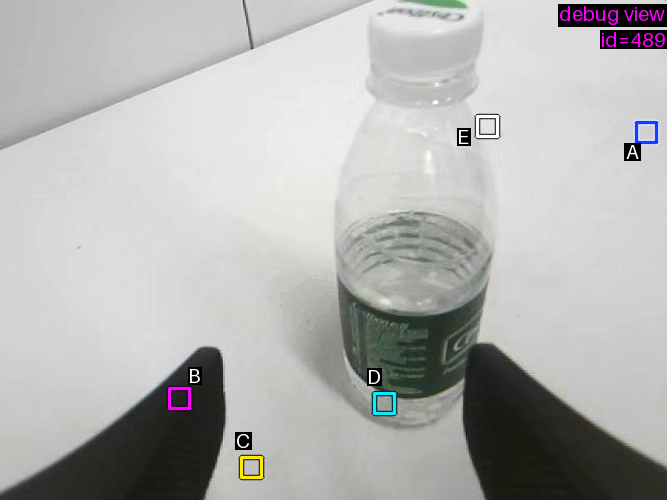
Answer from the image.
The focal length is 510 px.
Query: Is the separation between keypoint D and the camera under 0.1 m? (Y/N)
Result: N.
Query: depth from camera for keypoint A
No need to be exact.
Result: 0.39 m.
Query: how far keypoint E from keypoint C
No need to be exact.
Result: 0.30 m.
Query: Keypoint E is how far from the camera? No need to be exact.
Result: 0.40 m.
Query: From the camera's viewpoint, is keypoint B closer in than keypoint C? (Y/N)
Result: Y.
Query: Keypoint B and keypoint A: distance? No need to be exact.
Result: 0.41 m.
